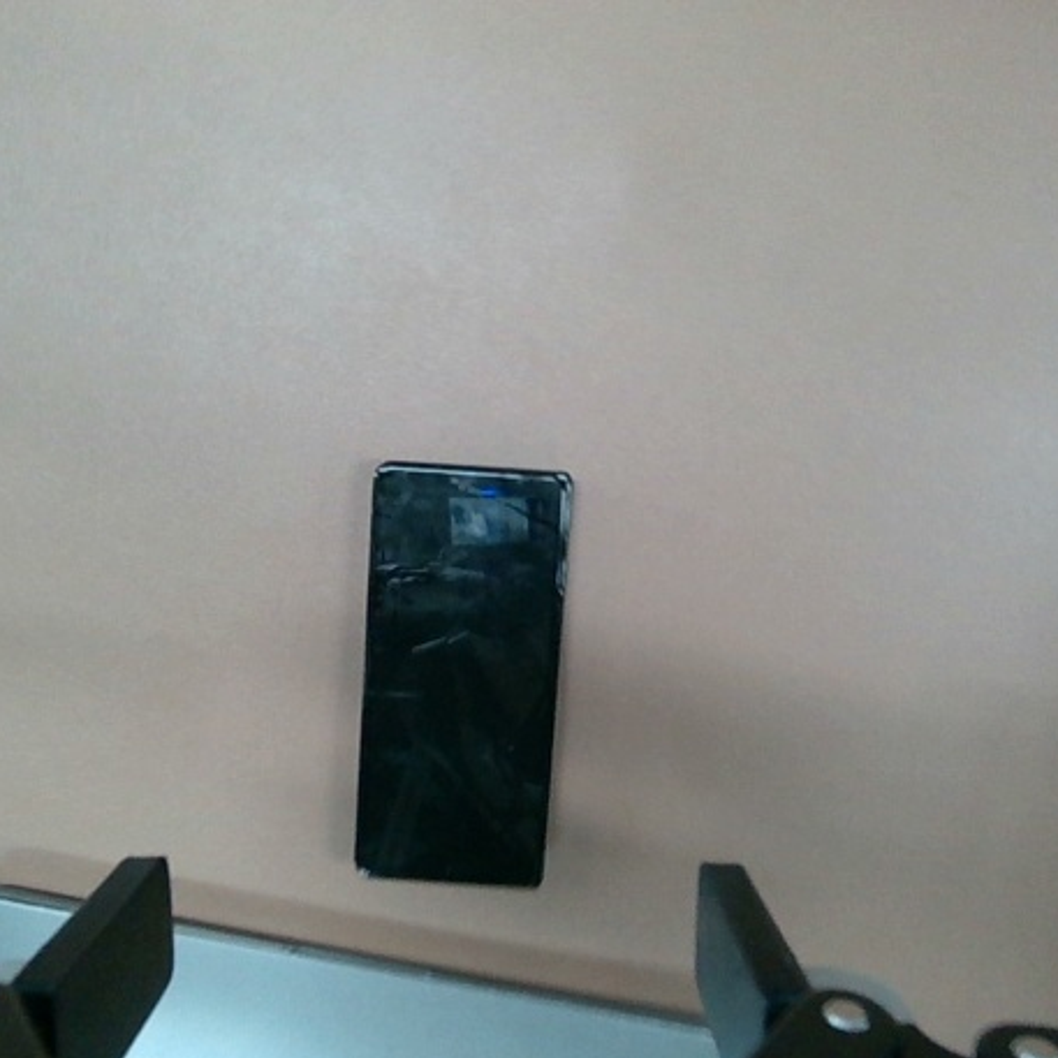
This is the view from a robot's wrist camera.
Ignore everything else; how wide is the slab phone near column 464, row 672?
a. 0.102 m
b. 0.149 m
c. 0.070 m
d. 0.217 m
c.
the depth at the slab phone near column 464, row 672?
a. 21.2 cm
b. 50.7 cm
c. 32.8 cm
c.
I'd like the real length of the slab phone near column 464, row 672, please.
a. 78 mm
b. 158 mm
b.
